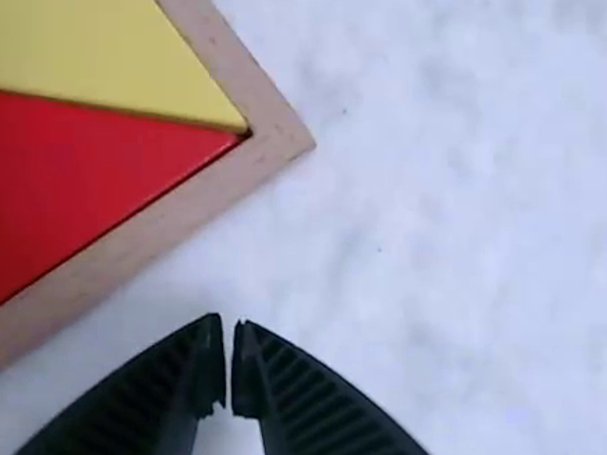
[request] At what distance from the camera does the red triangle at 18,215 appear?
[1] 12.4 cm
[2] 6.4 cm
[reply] [1]
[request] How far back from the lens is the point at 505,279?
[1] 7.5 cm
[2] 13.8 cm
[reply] [2]
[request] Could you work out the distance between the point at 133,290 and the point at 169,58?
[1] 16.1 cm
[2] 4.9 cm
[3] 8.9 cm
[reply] [2]
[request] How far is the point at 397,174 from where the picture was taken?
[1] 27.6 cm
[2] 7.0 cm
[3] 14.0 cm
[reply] [3]
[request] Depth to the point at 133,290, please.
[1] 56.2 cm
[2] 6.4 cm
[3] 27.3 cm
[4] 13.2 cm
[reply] [4]
